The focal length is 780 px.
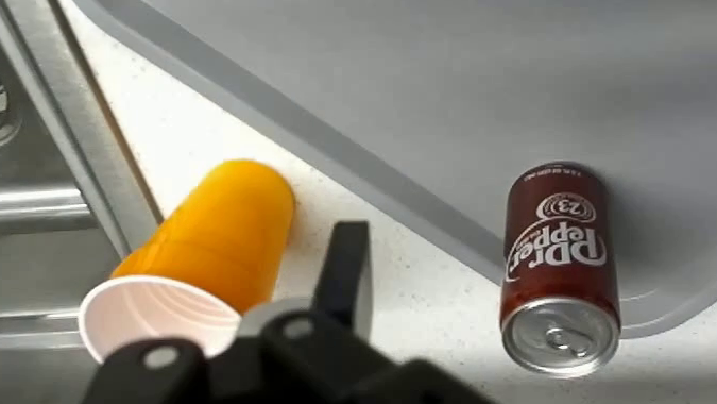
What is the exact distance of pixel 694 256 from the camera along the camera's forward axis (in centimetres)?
44.0

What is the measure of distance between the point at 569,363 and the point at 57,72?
0.317m

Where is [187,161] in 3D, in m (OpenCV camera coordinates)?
(-0.101, -0.025, 0.474)

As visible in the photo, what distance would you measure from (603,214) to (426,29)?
133 millimetres

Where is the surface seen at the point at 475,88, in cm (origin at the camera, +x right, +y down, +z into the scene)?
(6.1, -5.9, 40.0)

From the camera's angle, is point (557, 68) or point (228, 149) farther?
point (228, 149)

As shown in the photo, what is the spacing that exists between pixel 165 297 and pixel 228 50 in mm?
140

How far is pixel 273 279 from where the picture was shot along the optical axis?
423 millimetres

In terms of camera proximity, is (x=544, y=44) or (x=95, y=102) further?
(x=95, y=102)

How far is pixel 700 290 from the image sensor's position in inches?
17.42

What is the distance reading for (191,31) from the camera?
16.29 inches

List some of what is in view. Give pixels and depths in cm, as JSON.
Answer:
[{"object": "orange cup", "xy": [225, 222], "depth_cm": 41.1}, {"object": "dark red Dr Pepper can", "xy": [560, 238], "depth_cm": 36.8}]

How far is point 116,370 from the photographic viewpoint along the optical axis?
0.109 m

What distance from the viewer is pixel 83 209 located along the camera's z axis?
2.174 feet

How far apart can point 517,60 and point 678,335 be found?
224mm

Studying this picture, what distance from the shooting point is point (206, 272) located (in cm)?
37.7

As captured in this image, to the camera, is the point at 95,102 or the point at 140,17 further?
the point at 95,102

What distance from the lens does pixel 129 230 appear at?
51.8 centimetres
